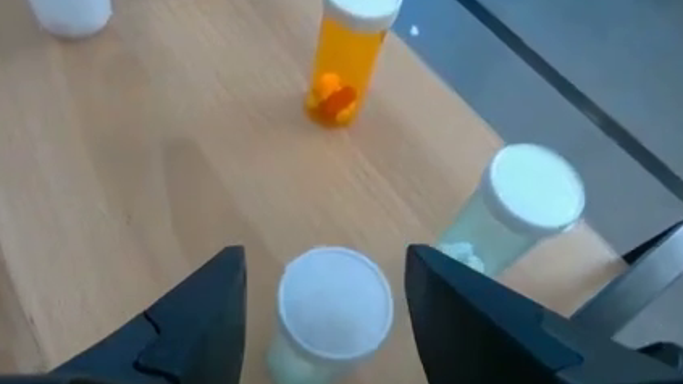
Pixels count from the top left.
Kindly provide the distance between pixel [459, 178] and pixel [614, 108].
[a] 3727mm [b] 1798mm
[b]
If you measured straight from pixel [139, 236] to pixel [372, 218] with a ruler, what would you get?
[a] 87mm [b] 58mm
[a]
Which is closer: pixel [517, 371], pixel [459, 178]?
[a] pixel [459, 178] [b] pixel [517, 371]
[b]
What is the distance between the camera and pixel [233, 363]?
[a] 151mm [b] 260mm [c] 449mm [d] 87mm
[d]
